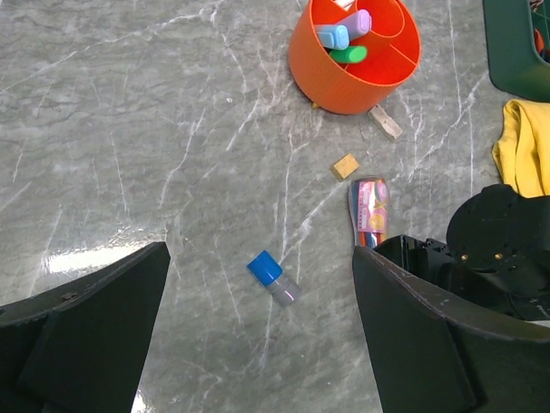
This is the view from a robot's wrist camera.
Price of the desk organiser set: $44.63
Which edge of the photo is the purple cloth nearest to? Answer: The cloth is yellow, not purple, and it is at the right edge.
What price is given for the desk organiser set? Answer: It is $44.63
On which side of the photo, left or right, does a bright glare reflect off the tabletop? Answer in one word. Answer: Left
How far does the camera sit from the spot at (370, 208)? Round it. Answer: 43 cm.
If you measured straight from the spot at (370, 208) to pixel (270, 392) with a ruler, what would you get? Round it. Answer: 24 cm.
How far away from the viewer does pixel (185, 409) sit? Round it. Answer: 34 cm.
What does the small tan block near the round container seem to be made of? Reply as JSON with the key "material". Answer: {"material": "wood"}
